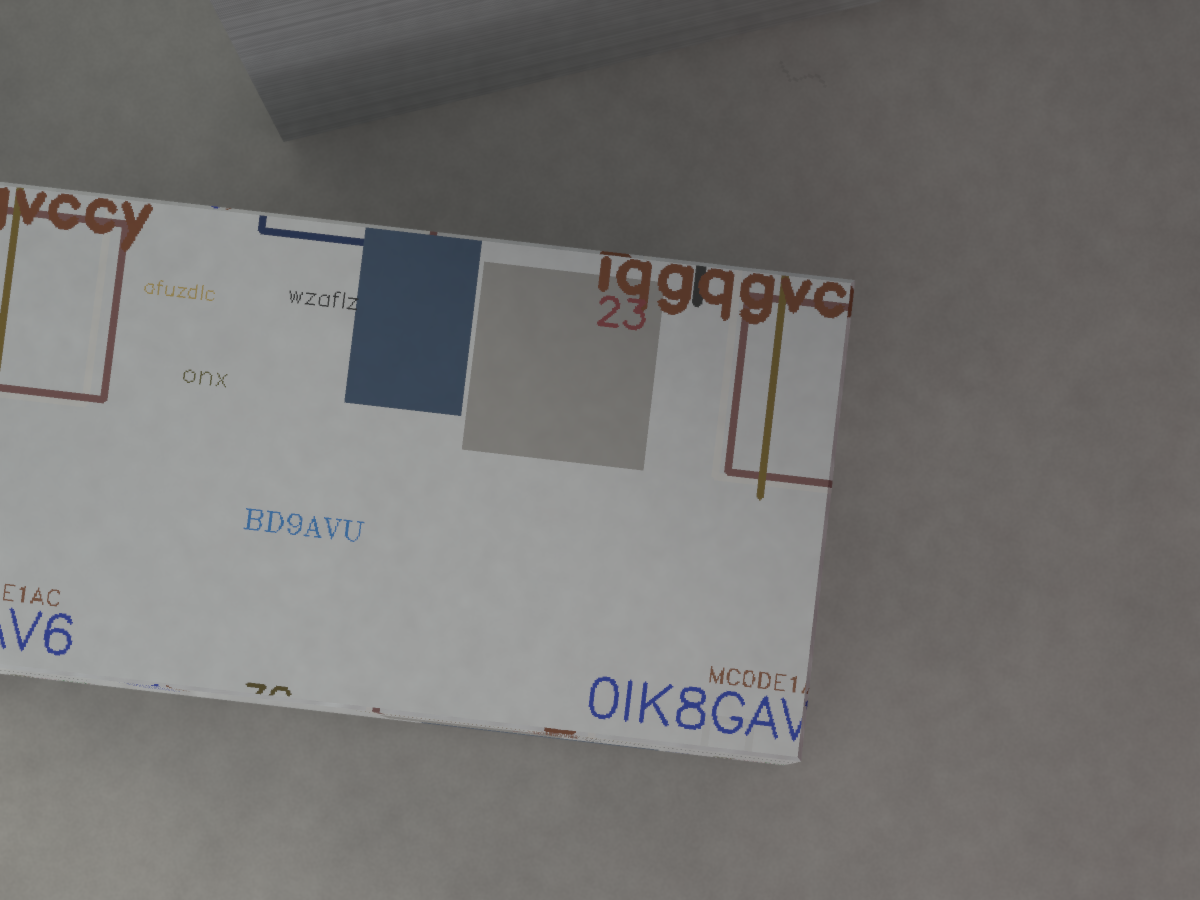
What's the camera's distance to the point at [463, 598]? Measure in mm. A rough figure will do. Just the number.

819

For this image, determine the depth of the point at [1087, 512]. Measure in mm. A rough figure will do. Just the number.

911

How far away from the viewer does the point at [213, 383] sit? Measure in mm. A rough figure will do. Just the number.

823

So how far is the point at [874, 690] from the point at [1087, 512]? Measure in mm. A rough figure will do. Just the number.

60

